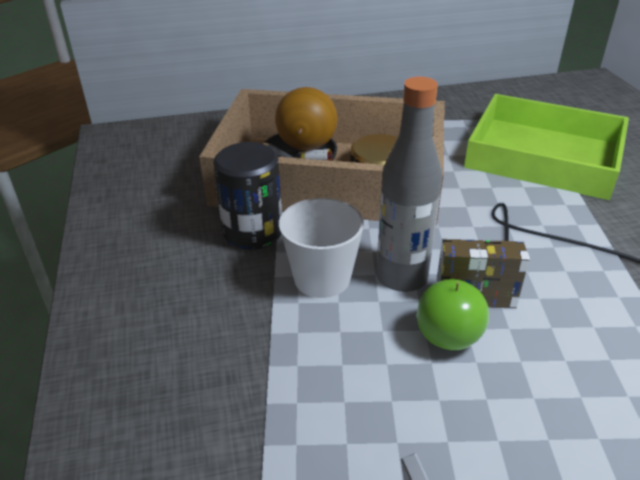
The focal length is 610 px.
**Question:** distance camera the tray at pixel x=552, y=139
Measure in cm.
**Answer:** about 93.5 cm

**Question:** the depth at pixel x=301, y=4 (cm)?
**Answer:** about 113.0 cm

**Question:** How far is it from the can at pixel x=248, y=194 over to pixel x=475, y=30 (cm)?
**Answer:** about 77.7 cm

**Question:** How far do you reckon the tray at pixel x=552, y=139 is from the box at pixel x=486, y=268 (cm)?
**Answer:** about 40.6 cm

